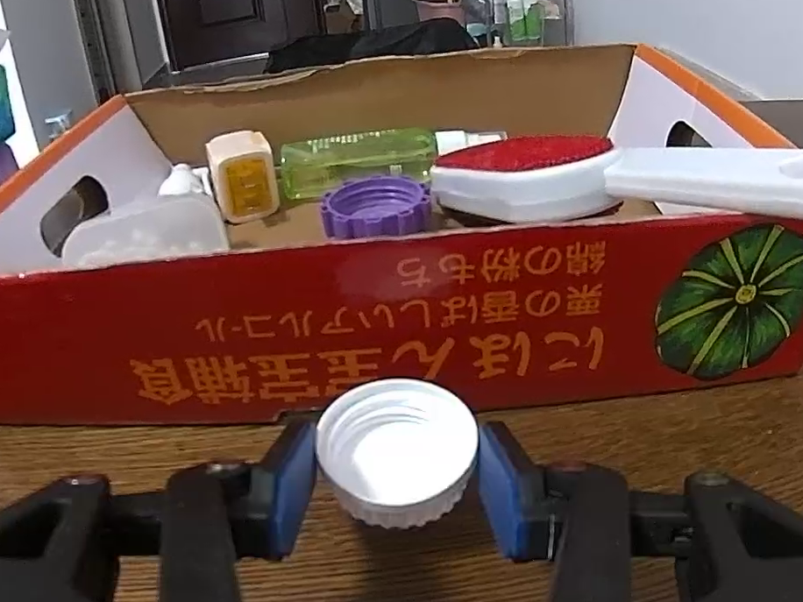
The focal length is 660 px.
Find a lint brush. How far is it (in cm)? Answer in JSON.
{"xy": [571, 177], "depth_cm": 23.3}
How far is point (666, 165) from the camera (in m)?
0.207
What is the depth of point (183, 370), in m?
0.203
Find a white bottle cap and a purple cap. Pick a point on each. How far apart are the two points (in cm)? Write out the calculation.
White bottle cap: pixel (395, 457), depth ≈ 14.1 cm
Purple cap: pixel (378, 212), depth ≈ 30.8 cm
Difference in the image plane ≈ 7.3 cm
Depth difference = 30.8 - 14.1 = 16.7 cm
Straight-line distance = √(difference in the image plane² + depth difference²) = √(7.3² + 16.7²) = 18.2 cm
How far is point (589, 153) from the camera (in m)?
0.237
